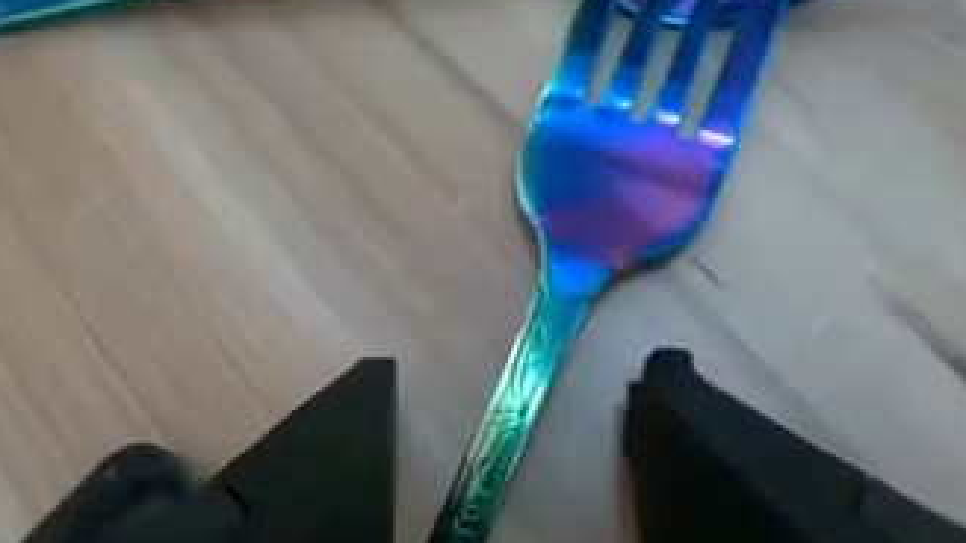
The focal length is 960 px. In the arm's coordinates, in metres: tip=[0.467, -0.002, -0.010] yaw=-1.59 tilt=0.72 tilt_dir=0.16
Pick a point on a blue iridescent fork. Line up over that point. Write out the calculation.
Blue iridescent fork: at (604, 190)
Where the gripper would land: (510, 400)
Offset right in the image: about 0.011 m
Offset up in the image: about 0.020 m
Image right, in the arm's axes = (cos(yaw), sin(yaw)) = (cos(-1.59), sin(-1.59)) = (-0.019, -1.000)
Image up, in the arm's axes = (-sin(yaw), cos(yaw)) = (1.000, -0.019)
Move = offset right * image right + offset up * image up = 0.011 * (-0.019, -1.000) + 0.020 * (1.000, -0.019) = (0.020, -0.011) m
Target = tip + move = (0.467, -0.002) + (0.020, -0.011) = (0.487, -0.013) m
Distance to move = sqrt(0.020^2 + (-0.011)^2) = 0.023 m
Lined up already (within 0.02 m)? 0.023 >= 0.02, so no
